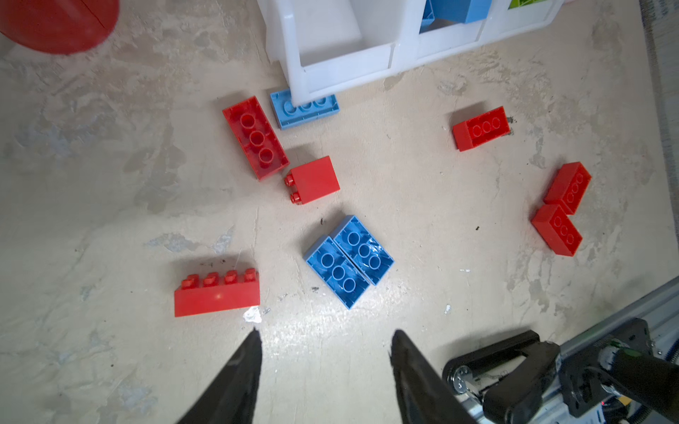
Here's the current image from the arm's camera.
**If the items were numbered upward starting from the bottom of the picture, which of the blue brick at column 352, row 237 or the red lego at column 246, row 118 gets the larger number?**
The red lego

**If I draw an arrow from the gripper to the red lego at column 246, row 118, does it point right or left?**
Left

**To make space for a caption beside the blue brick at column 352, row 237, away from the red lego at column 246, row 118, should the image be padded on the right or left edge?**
Right

